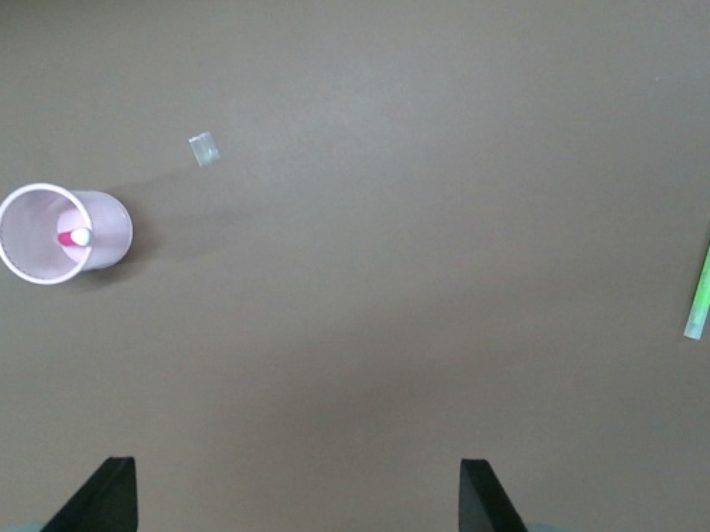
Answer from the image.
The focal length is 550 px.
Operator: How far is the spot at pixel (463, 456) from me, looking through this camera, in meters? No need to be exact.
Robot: Depth: 0.60 meters.
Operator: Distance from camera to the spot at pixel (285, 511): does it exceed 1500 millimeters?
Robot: no
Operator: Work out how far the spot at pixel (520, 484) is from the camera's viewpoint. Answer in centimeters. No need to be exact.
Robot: The depth is 60 centimeters.
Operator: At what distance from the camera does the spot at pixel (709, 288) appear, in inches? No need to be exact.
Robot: It's about 22 inches away.
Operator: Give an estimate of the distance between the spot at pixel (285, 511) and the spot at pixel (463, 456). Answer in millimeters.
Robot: Around 206 millimeters, point to point.
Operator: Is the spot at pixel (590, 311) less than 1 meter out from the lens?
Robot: yes
